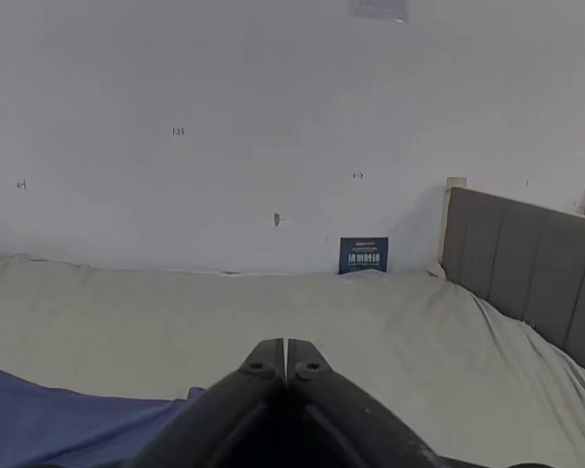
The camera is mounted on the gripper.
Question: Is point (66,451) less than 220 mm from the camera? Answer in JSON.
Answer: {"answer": false}

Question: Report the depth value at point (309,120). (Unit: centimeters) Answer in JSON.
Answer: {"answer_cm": 112.8}

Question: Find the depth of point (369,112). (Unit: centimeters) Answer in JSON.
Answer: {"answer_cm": 113.6}

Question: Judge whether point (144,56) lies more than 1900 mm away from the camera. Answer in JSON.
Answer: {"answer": false}

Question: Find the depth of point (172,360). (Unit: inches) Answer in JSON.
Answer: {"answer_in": 25.4}

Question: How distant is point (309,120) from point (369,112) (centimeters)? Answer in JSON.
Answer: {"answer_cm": 21.0}

